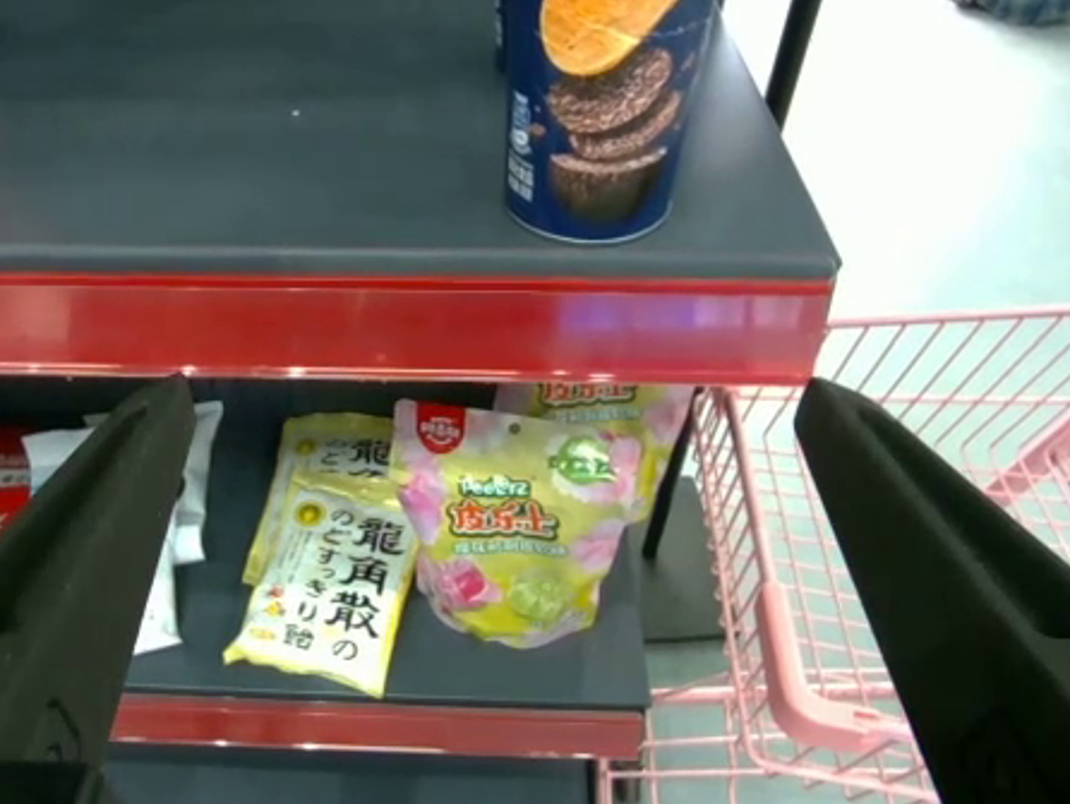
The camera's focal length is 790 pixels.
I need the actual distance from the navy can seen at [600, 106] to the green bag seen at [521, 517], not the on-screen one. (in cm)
Straight line: 33.6 cm.
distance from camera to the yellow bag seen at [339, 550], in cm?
66.2 cm, roughly.
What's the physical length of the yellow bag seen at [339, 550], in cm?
17.2 cm, roughly.
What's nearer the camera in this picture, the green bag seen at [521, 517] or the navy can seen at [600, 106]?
Pretty sure it's the navy can.
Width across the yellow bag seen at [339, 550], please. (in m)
I'd estimate 0.120 m.
